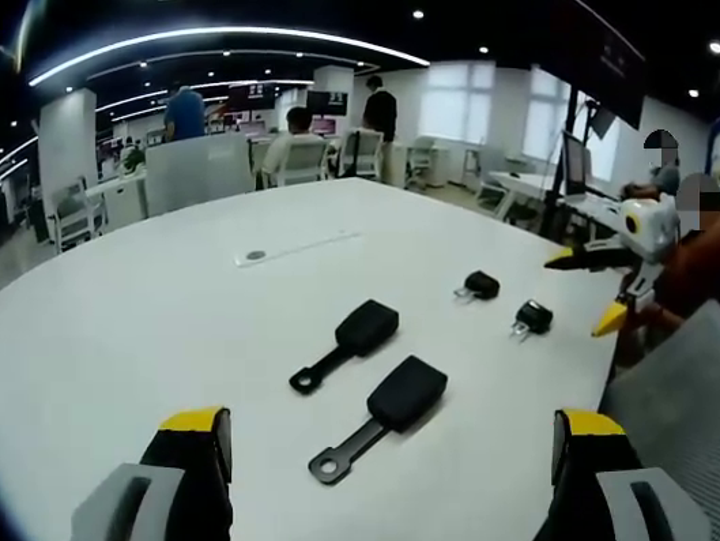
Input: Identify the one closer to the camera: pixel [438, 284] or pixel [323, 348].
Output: pixel [323, 348]
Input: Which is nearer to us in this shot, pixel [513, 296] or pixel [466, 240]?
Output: pixel [513, 296]
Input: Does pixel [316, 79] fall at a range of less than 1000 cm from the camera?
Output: yep
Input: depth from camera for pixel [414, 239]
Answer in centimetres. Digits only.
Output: 64.0
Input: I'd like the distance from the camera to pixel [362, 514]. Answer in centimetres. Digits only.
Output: 16.5
